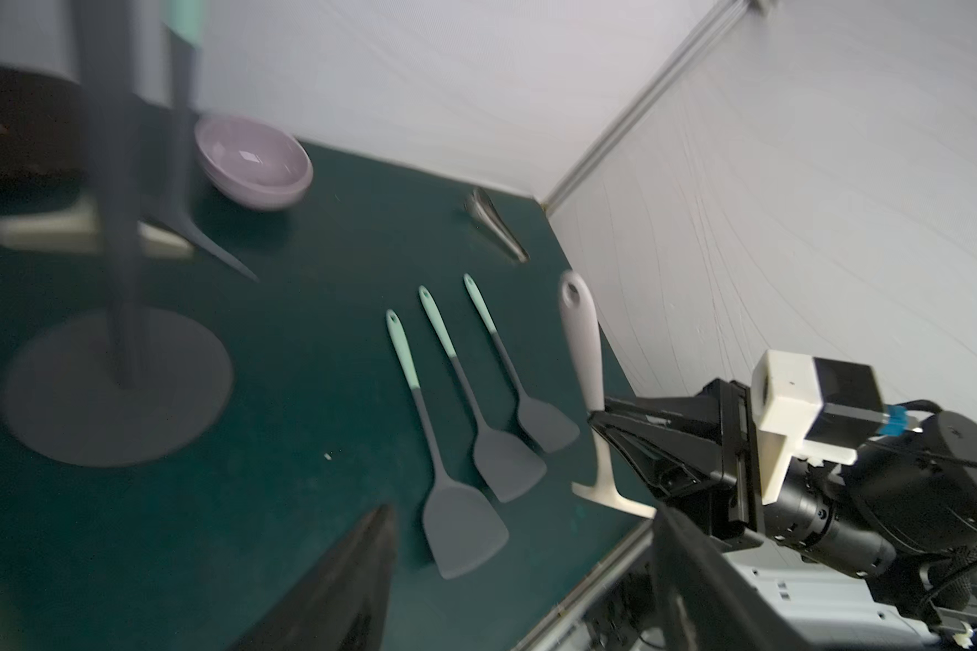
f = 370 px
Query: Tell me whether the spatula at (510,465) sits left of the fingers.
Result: Yes
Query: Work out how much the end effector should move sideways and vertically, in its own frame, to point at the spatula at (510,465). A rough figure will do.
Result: Left 2 centimeters / down 30 centimeters
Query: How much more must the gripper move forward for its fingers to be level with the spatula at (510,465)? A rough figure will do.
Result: 30 centimeters
